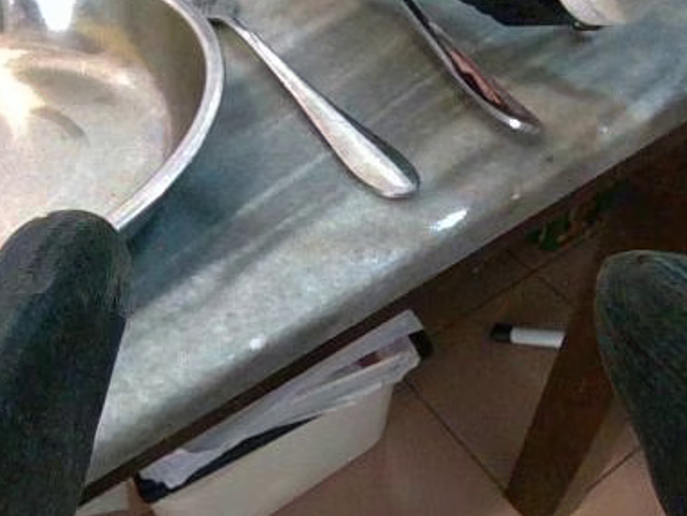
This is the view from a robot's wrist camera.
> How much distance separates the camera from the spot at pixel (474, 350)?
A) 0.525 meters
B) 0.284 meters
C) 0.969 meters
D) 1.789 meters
C) 0.969 meters
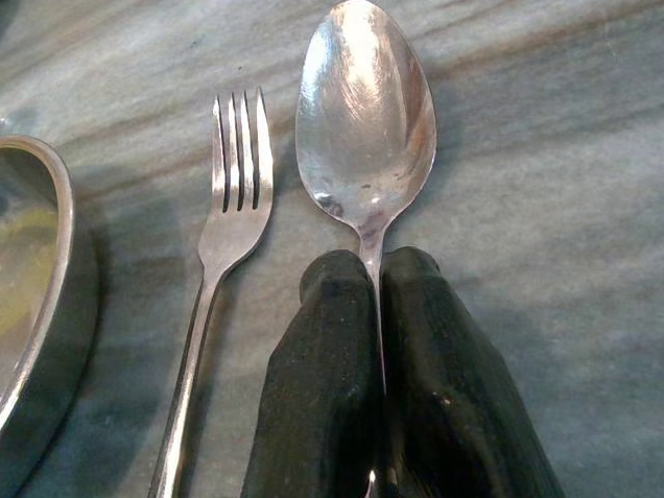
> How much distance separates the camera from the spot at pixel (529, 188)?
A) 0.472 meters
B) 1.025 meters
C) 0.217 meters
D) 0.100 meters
D) 0.100 meters
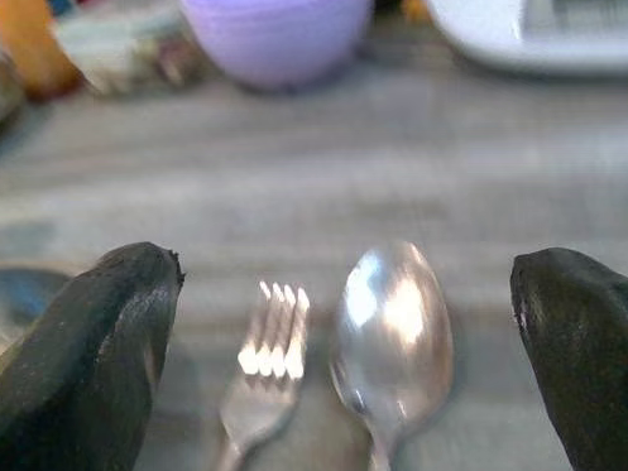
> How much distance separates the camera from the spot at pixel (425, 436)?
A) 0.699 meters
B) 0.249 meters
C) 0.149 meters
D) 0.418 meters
C) 0.149 meters
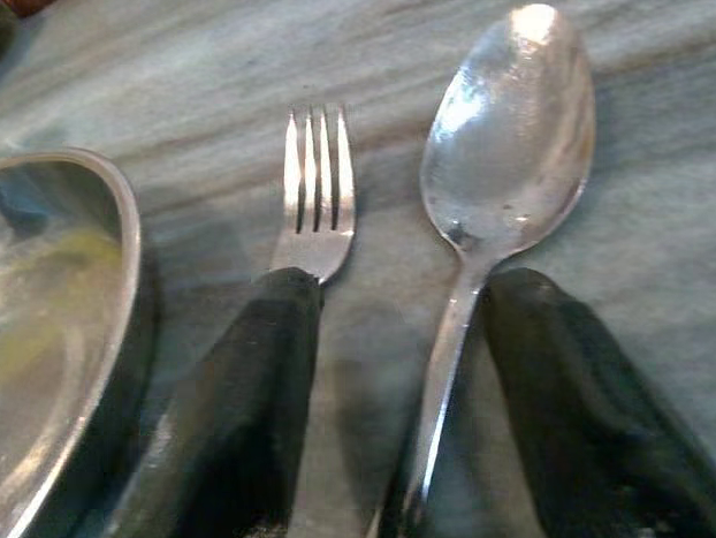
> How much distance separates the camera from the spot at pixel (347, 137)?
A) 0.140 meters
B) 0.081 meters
A) 0.140 meters
